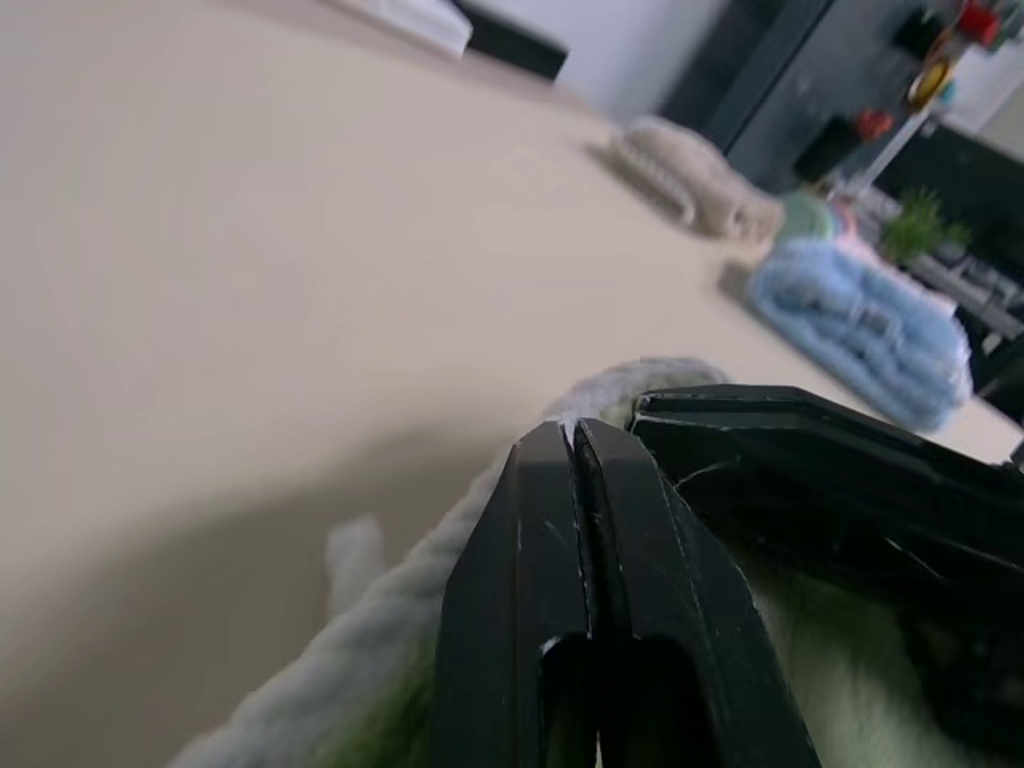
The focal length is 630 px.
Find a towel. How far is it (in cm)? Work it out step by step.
Location: (660, 152)
Edge pixels: (631, 128), (762, 241)
Span in pixels = sqrt((762 - 631)^2 + (241 - 128)^2) = 173 px
Real span ≈ 14.5 cm
Distance from the camera = focal length * real span / span in pixels = 630 * 14.5 / 173 = 52.8 cm
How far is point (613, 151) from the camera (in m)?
0.521
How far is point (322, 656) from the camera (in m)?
0.070
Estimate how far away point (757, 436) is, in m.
0.110
